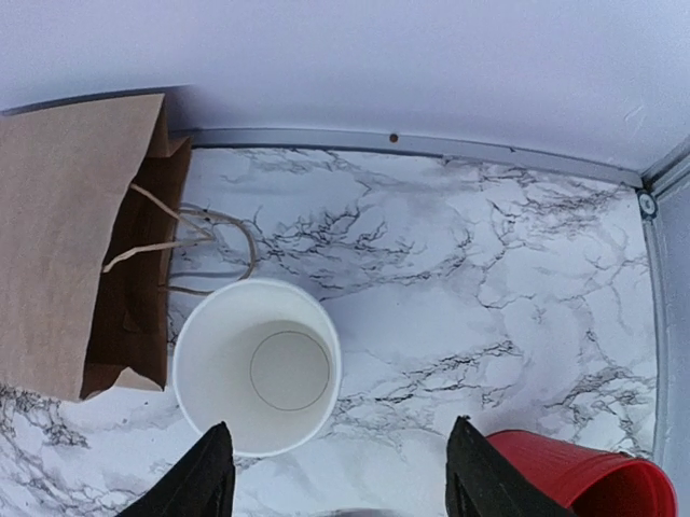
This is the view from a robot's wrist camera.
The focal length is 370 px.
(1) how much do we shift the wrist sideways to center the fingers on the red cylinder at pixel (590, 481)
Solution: right 11.7cm
